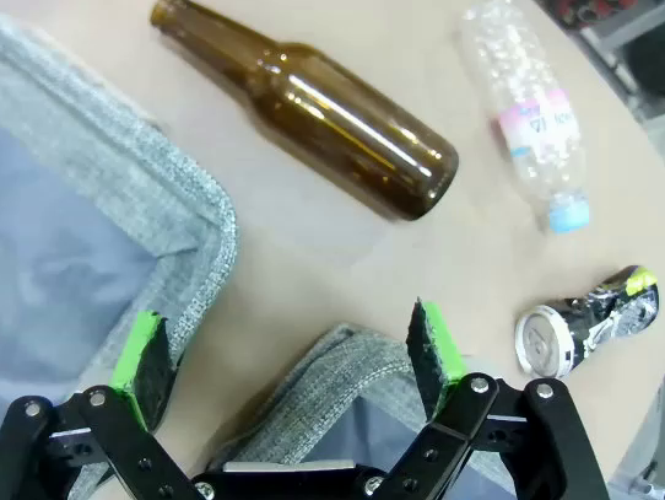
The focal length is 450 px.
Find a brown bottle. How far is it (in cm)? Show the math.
Pixel: (311, 107)
Endpoints: (277, 129), (329, 58)
Size in pixels = √((329 - 277)² + (129 - 58)²) = 88 px
Physical size ≈ 4.9 cm
Depth = focal length × physical size / size in pixels = 450 × 4.9 / 88 = 25.1 cm
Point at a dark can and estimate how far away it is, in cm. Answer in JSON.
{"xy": [588, 317], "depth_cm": 24.7}
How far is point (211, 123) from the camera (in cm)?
26.6
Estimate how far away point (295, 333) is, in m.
0.262
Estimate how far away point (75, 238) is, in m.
0.242
